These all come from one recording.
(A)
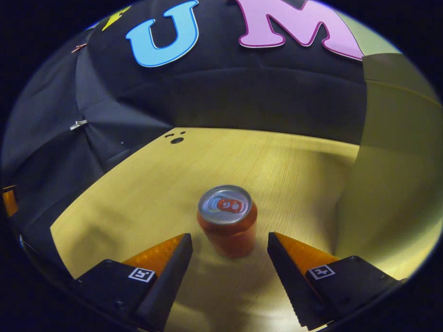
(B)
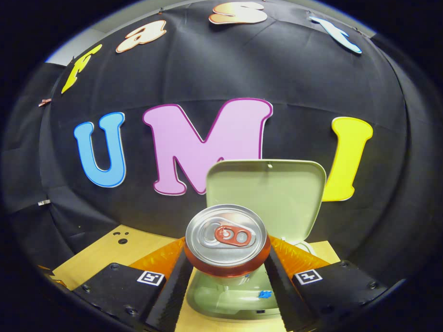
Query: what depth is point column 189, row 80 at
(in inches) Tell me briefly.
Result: 13.5 in.
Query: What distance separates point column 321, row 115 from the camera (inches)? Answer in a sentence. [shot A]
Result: It's roughly 14.8 in from the lens.
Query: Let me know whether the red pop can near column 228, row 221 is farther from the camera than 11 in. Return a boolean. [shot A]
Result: false
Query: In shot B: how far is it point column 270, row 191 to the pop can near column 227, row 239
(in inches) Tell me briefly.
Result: Around 6.0 in.
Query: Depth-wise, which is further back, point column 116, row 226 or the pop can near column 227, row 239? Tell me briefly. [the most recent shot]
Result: Point column 116, row 226, I'd say.
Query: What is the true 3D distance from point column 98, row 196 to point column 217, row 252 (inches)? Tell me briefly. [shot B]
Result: ~30.2 in
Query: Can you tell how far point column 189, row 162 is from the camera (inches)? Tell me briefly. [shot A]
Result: Somewhere near 17.3 in.
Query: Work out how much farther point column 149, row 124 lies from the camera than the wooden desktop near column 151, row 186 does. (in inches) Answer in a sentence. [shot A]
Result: My estimate is 12.9 in.
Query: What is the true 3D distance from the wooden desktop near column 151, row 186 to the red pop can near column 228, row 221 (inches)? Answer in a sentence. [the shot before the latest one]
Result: I get 12.0 in.
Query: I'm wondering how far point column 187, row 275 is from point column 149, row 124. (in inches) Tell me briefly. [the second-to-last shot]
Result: Around 29.2 in.
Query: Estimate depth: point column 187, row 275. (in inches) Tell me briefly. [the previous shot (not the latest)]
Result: Somewhere near 6.5 in.
